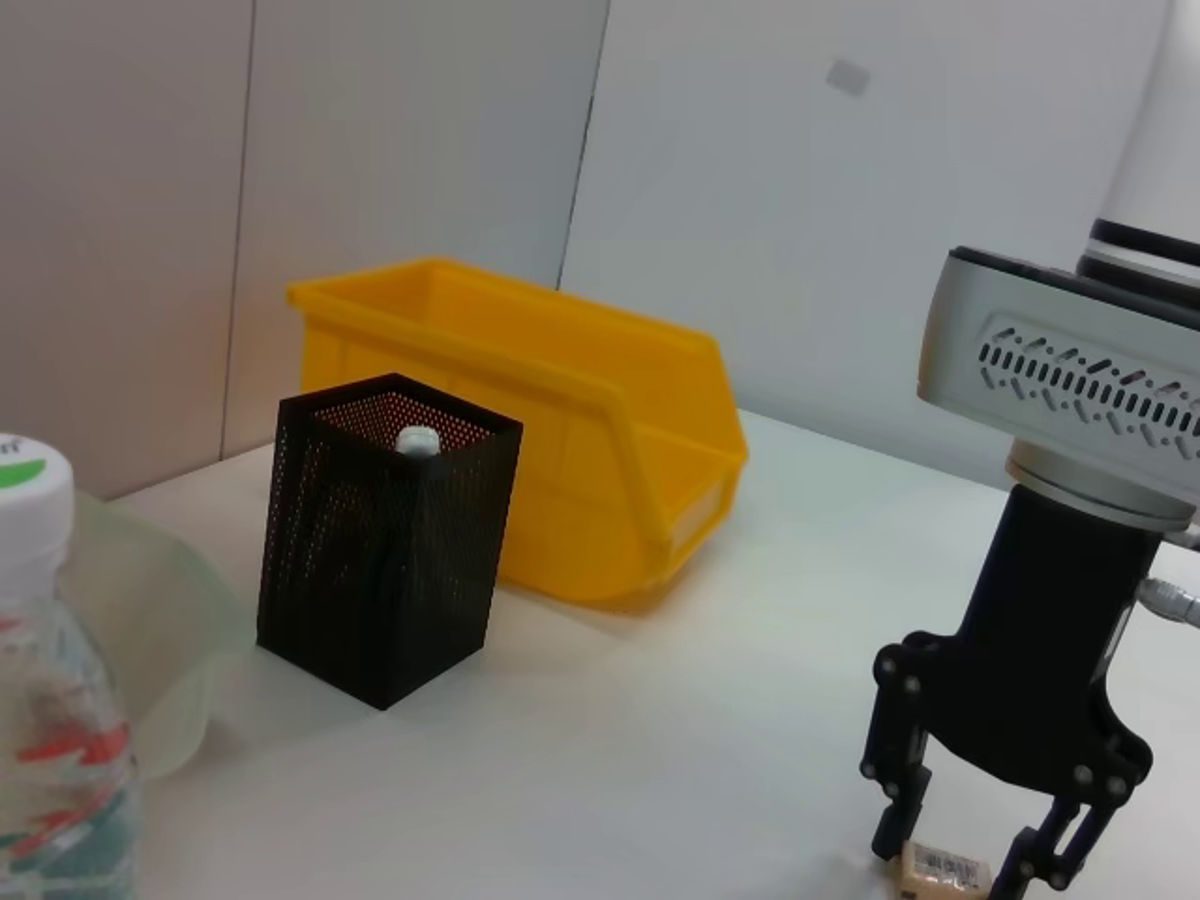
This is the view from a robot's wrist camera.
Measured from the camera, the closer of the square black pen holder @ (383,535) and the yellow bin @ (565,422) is the square black pen holder.
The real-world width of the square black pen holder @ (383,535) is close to 9.9 cm.
